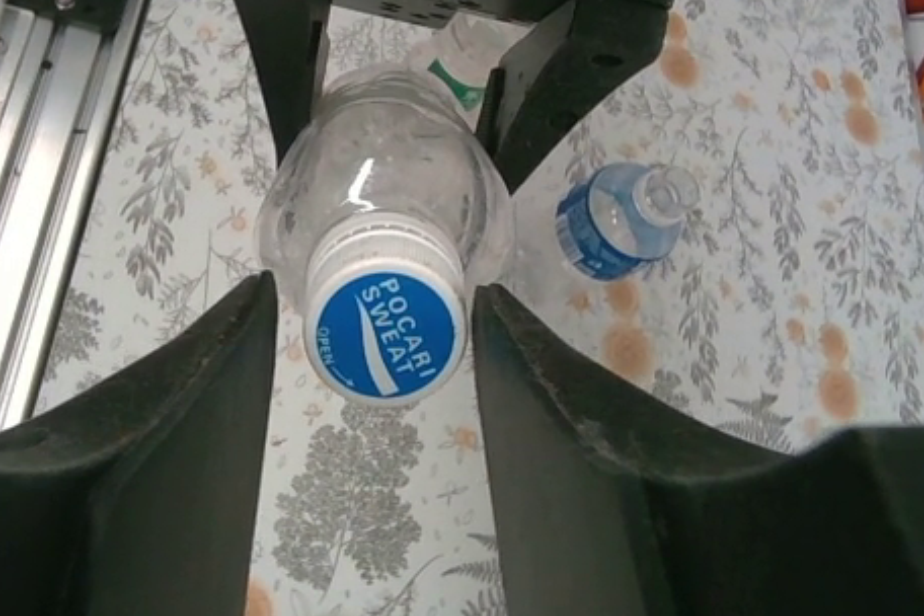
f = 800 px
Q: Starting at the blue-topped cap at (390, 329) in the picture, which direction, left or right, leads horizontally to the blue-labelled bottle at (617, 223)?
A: right
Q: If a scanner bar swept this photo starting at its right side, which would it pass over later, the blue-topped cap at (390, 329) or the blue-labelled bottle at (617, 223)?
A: the blue-topped cap
